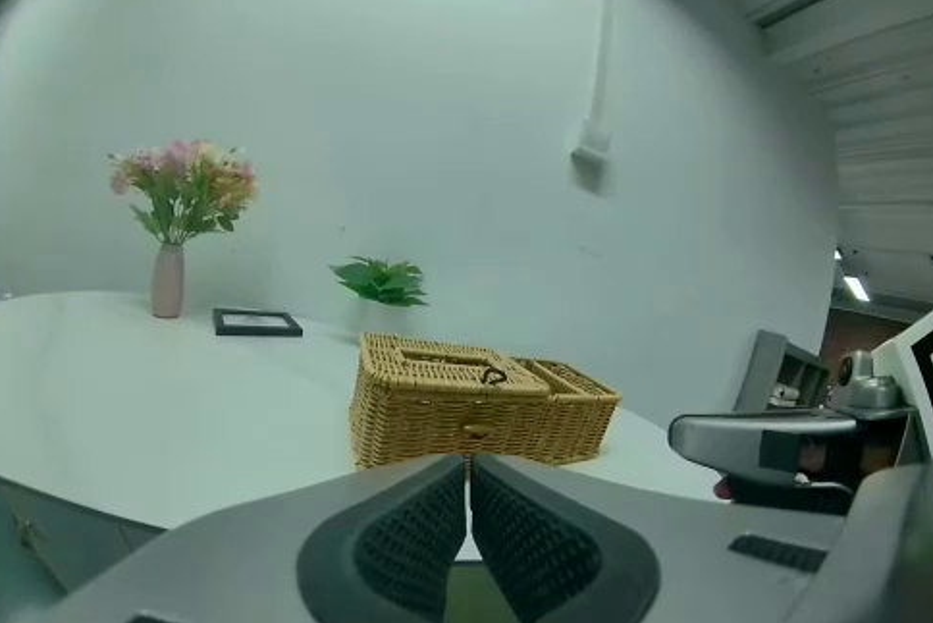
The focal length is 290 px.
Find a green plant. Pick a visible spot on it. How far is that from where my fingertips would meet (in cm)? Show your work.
Where the fingertips would meet: at (489, 447), depth ≈ 11.0 cm
Green plant: at (384, 284), depth ≈ 51.9 cm
Ahead = object depth - fingertip depth = 51.9 - 11.0 = 40.9 cm
Right of the fingertips ≈ -16.2 cm
Down from the fingertips ≈ -10.6 cm
Total distance = sqrt(ahead^2 + right^2 + down^2) = sqrt(40.9^2 + (-16.2)^2 + (-10.6)^2) = 45.3 cm
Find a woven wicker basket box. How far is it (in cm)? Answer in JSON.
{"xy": [426, 396], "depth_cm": 23.7}
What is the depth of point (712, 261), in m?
0.834
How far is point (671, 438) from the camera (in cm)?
15.1
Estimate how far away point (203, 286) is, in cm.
57.9
